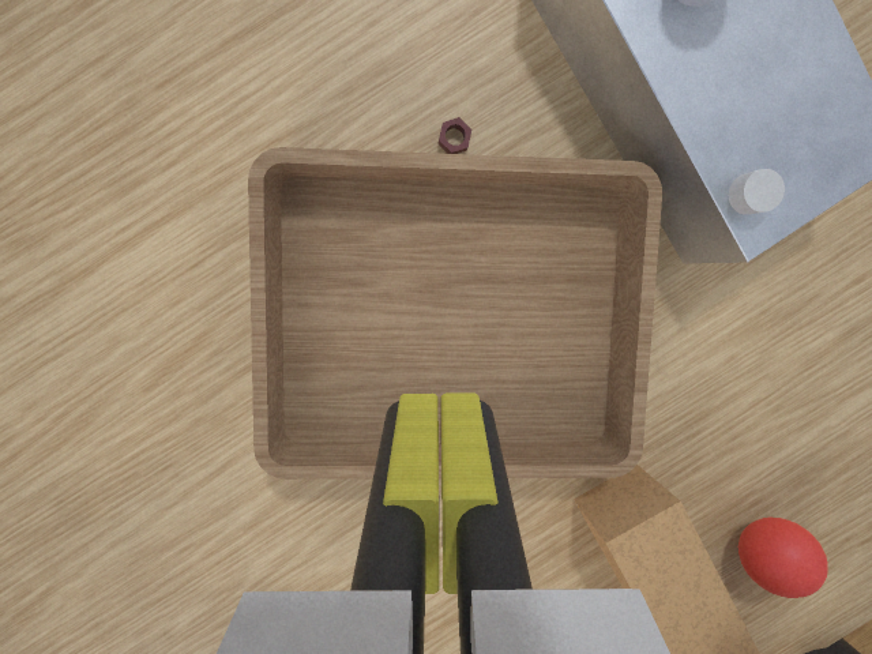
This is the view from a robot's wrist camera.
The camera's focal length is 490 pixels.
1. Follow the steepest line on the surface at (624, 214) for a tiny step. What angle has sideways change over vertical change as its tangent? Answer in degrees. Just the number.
2
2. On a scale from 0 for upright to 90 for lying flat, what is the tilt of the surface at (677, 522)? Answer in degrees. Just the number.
90
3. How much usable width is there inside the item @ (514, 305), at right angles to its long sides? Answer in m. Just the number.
0.146
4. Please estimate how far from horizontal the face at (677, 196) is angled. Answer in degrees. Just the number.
90
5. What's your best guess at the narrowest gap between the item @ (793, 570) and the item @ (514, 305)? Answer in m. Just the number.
0.098
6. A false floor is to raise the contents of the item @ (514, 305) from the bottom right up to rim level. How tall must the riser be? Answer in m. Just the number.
0.032
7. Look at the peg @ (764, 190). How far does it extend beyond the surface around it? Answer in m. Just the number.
0.010
